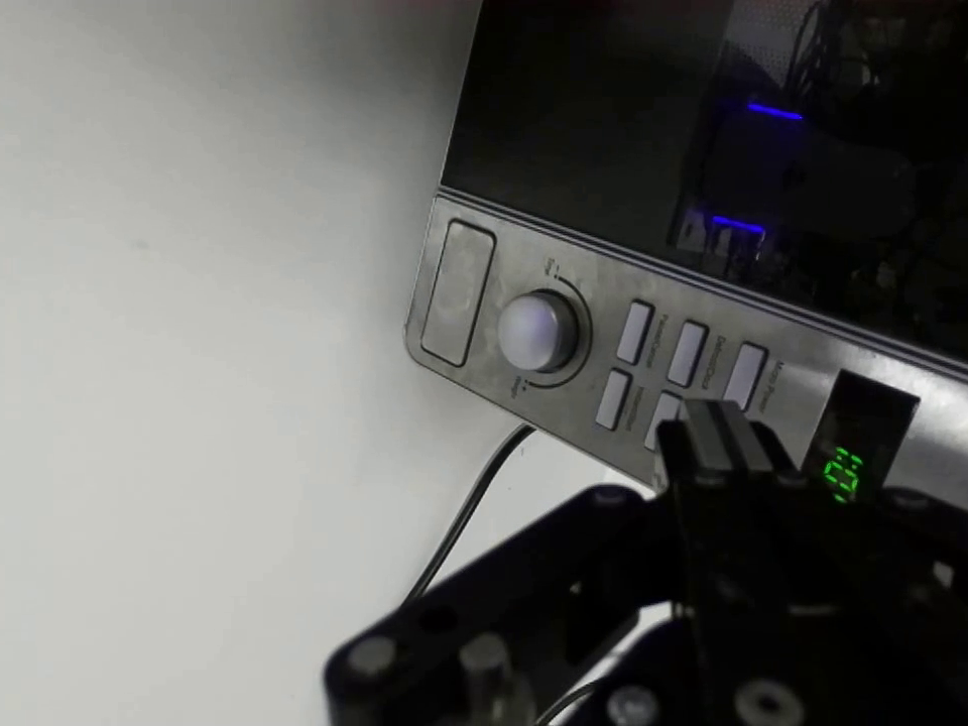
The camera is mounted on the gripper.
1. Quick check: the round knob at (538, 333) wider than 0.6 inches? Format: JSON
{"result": true}
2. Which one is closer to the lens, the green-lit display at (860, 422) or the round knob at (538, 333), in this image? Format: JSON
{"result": "green-lit display"}
